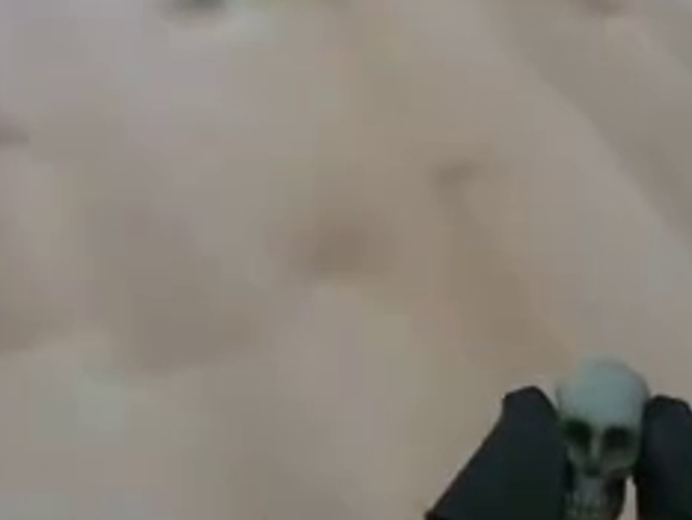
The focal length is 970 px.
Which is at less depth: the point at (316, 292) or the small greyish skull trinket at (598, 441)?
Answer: Pretty sure it's the small greyish skull trinket at (598, 441).
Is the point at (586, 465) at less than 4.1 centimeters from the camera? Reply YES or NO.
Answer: NO
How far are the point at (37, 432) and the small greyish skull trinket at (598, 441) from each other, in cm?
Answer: Straight line: 14.0 centimeters.
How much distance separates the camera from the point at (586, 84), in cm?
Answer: It's roughly 27.4 centimeters from the lens.
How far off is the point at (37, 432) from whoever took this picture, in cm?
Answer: Close to 20.3 centimeters.
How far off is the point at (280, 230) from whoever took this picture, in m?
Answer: The depth is 0.239 meters.
